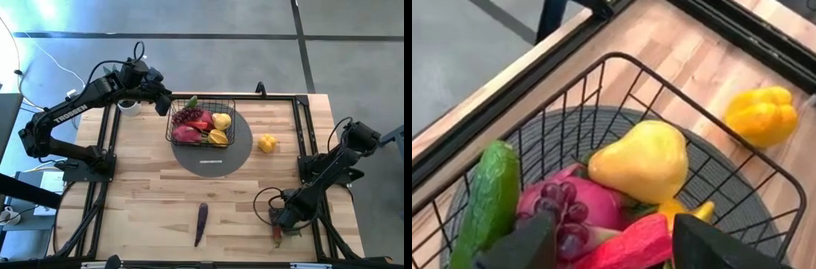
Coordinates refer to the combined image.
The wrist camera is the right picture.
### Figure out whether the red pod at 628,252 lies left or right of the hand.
right

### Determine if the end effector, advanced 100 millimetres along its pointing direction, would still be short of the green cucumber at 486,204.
yes

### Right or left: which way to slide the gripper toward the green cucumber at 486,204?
left

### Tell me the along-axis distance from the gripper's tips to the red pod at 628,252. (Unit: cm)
approx. 16.5 centimetres

